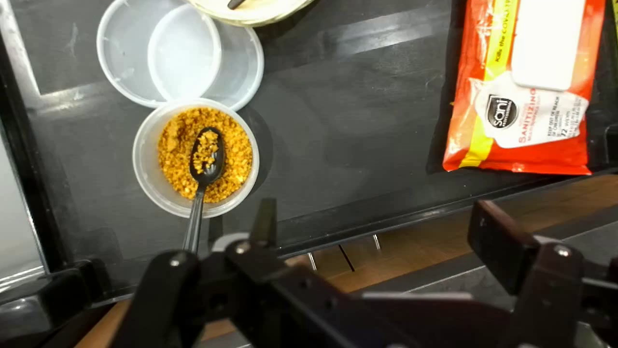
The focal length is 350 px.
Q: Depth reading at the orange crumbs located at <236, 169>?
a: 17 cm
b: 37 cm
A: b
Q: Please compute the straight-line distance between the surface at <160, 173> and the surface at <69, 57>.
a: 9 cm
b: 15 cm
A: b
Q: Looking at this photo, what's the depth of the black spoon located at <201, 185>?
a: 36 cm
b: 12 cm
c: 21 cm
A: a
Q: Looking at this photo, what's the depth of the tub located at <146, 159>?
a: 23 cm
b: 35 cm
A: b
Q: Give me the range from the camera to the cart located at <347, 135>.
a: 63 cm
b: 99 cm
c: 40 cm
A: c
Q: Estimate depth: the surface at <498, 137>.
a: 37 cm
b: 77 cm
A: a
